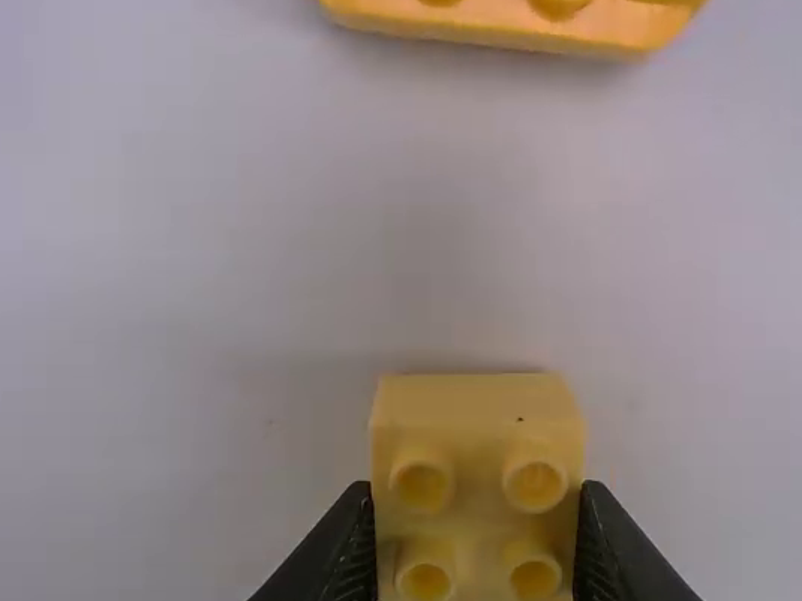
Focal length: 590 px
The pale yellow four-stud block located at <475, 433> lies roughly 2.0 centimetres from the fingertips.
